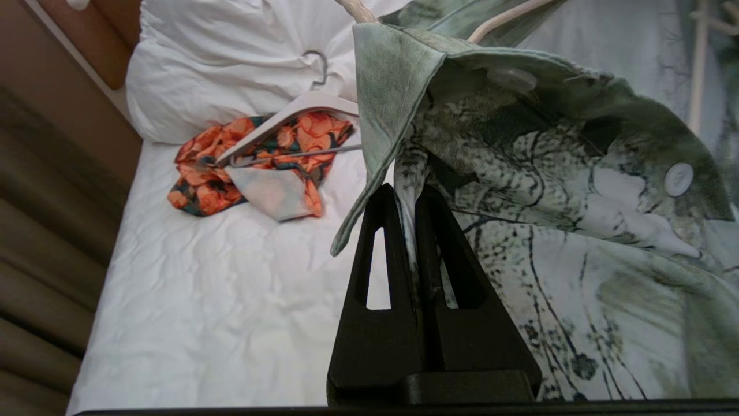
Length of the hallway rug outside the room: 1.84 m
Along the viewing direction, how far away is pixel (116, 104)? Approximately 126.4 cm
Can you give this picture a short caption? A black gripper grasps a grey-green patterned garment above a white bed.
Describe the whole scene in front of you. My black gripper is holding part of a grey-green patterned garment with a white button on it. Behind it is a bed with white bedding, where a light-coloured hanger lies on a bunched-up orange and black floral cloth. Brown curtain-like folds are visible on the left.
depth from camera for pixel (62, 51) Approximately 114.6 cm
Is pixel (217, 286) at a shallower depth than the orange-red floral garment at (254, 156)? Yes
Report the depth value at pixel (139, 334). Approximately 56.3 cm
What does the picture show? It shows a black two-fingered gripper pinching a grey-green patterned garment, with a hanger and an orange floral cloth lying on a white bed.
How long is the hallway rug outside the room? The hallway rug is 1.84 m long.
